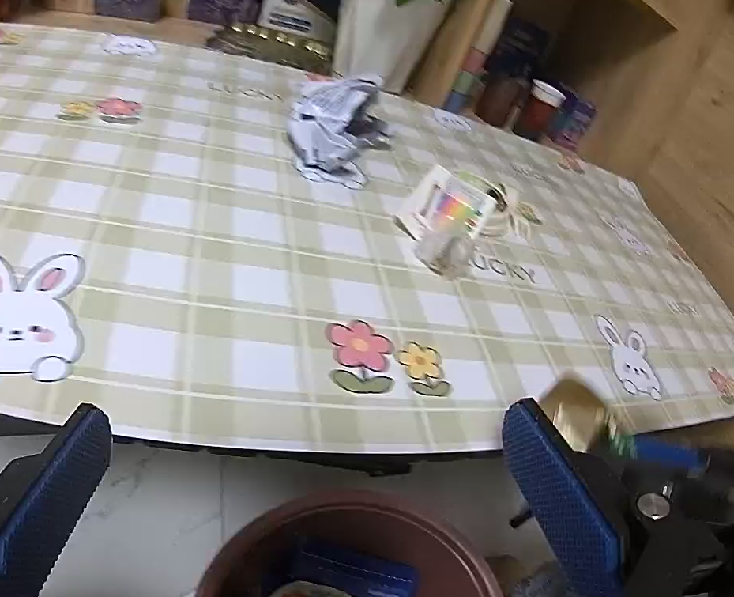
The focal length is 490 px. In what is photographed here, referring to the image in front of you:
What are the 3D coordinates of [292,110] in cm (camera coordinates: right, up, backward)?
(-7.9, 20.8, -50.6)

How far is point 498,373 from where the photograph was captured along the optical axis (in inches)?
12.79

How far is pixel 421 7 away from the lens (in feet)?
2.080

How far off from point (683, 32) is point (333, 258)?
2.891 feet

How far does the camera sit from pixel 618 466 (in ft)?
0.579

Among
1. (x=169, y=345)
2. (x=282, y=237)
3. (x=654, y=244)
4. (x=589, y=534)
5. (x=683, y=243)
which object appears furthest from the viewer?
(x=683, y=243)

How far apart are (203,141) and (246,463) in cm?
51.2

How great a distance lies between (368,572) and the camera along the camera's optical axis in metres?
0.405

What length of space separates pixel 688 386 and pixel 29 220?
59.7 cm

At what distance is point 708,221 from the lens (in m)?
0.772

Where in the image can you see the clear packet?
(444, 252)

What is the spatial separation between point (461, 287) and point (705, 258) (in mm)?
707

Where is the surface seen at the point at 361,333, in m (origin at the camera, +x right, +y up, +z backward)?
(-0.003, -0.022, -0.302)

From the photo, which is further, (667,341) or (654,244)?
(654,244)

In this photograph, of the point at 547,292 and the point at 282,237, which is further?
the point at 547,292

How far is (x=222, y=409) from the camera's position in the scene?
0.744ft

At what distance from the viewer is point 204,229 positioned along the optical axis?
1.028 feet

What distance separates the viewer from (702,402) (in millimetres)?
414
